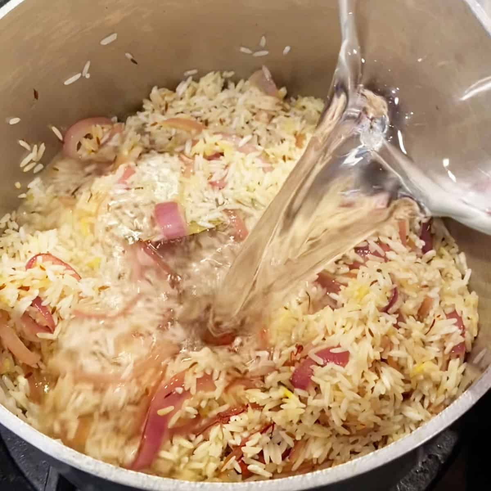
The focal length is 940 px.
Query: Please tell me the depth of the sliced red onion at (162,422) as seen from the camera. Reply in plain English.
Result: The z-distance from the camera to the sliced red onion at (162,422) is 334 millimeters.
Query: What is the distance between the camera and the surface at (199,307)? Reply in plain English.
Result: The estimated depth of the surface at (199,307) from the camera is 377 millimeters.
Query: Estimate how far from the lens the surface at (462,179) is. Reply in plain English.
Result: The surface at (462,179) sits 323 millimeters from the camera.
